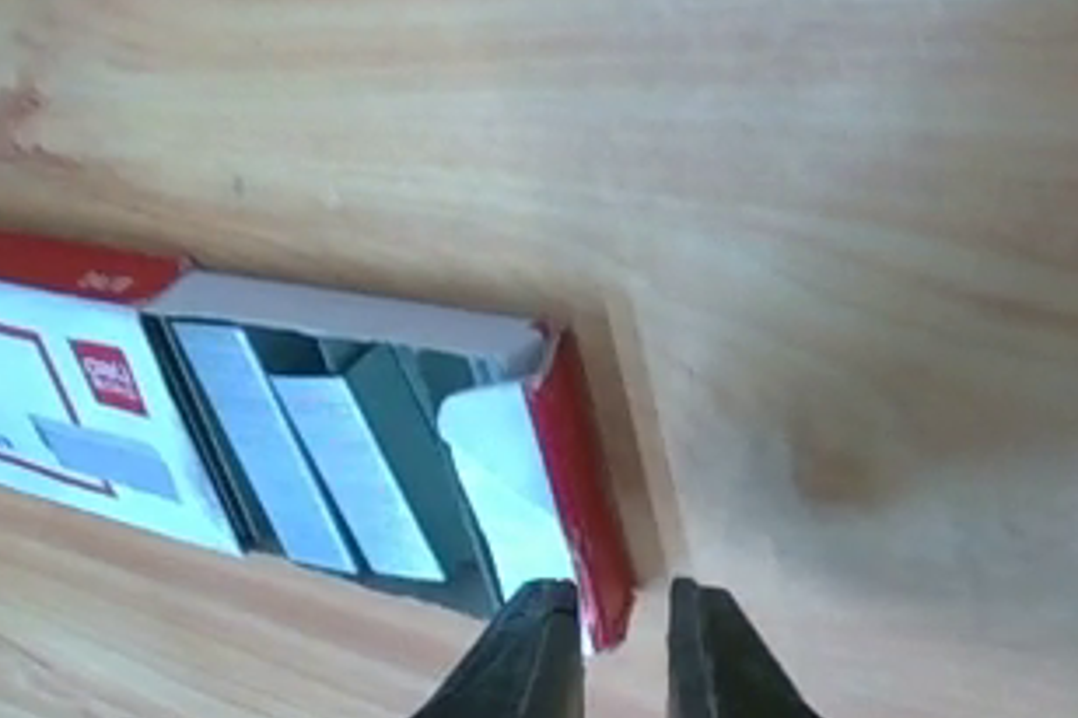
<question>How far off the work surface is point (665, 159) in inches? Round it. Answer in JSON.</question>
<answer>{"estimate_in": 0}</answer>
